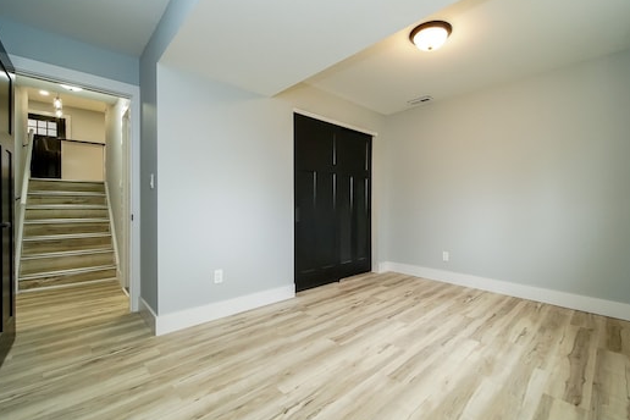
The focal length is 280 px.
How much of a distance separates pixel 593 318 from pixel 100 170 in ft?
34.0

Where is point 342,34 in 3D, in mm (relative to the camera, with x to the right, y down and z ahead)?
(196, -1169, 1854)

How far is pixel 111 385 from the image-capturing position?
5.83 ft

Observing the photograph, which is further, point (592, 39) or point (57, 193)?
point (57, 193)

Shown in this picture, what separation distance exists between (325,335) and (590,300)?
8.52ft

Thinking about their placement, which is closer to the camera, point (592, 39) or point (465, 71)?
point (592, 39)

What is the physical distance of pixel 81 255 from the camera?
14.1 ft

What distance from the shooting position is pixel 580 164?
8.50 feet

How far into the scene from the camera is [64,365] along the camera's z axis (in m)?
2.01

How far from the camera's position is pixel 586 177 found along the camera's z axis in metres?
2.56

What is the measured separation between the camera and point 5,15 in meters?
2.28

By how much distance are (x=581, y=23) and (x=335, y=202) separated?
2844mm

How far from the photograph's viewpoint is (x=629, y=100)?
7.63 ft

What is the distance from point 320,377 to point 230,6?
2235mm

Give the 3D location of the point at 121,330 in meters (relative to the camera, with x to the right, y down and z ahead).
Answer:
(-1.60, 1.01, 2.54)

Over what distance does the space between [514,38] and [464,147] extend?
1.41 metres

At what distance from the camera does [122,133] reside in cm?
381

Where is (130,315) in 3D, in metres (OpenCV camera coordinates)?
(-1.73, 1.00, 2.86)

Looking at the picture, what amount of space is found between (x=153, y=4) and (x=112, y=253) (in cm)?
372

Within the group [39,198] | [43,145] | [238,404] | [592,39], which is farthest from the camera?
[43,145]

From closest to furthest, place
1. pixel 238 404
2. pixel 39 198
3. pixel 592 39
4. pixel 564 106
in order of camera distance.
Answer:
pixel 238 404
pixel 592 39
pixel 564 106
pixel 39 198

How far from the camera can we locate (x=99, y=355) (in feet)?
6.97

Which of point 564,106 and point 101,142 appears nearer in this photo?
point 564,106
